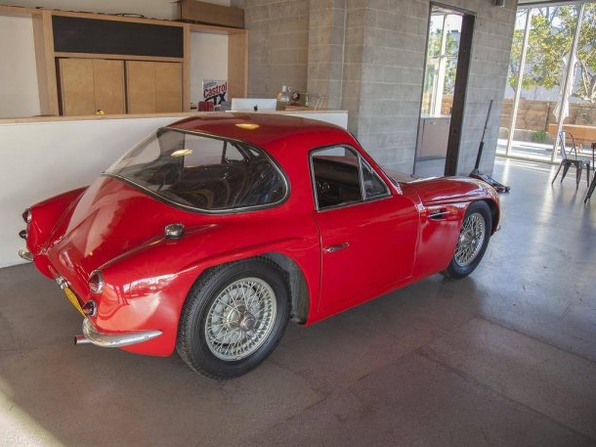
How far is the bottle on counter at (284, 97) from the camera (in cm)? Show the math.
Opposite edges: (283, 85), (283, 110)
Physical span: about 34.9 cm
Apparent span = 110 - 85 = 25 px
Focal length: about 510 px
Distance from the camera = focal length * physical span / apparent span = 510 * 34.9 / 25 = 712.0 cm
